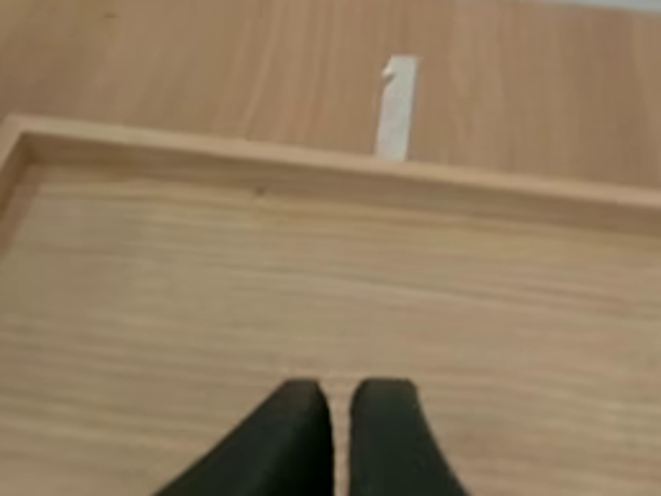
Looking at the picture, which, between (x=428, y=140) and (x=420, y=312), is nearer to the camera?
(x=420, y=312)

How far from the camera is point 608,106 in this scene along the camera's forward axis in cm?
39.9

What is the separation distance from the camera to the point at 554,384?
29.6cm

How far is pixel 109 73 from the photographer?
15.97 inches

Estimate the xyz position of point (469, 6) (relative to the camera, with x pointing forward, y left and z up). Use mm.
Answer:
(444, -63, 110)

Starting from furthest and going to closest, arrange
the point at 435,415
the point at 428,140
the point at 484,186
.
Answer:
1. the point at 428,140
2. the point at 484,186
3. the point at 435,415

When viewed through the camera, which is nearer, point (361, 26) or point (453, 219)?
point (453, 219)

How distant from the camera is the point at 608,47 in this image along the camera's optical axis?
426 millimetres

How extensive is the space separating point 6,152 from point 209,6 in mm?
135

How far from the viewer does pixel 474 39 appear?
428 mm

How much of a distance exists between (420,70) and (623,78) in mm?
87

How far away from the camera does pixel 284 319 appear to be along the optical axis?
0.312 metres

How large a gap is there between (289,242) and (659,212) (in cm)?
12.5

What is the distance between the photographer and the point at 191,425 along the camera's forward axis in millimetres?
288

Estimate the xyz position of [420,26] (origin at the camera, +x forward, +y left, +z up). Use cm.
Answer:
(43.3, -4.0, 9.8)

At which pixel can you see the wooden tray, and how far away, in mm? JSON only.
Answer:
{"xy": [374, 176], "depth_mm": 337}

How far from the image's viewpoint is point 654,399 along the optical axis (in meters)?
0.292
